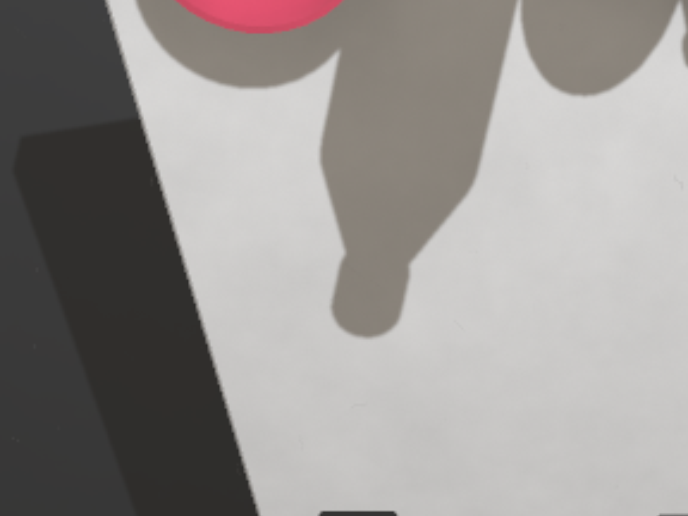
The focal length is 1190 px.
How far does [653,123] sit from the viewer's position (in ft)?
1.72

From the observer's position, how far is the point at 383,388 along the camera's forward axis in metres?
0.60

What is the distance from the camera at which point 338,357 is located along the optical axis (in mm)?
596

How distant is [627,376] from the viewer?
0.59 meters

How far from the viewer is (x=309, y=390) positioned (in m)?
0.61

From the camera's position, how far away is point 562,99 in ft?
1.71

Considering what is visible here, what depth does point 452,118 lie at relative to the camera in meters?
0.53

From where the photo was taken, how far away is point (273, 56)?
0.52m

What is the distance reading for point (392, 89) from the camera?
0.52m
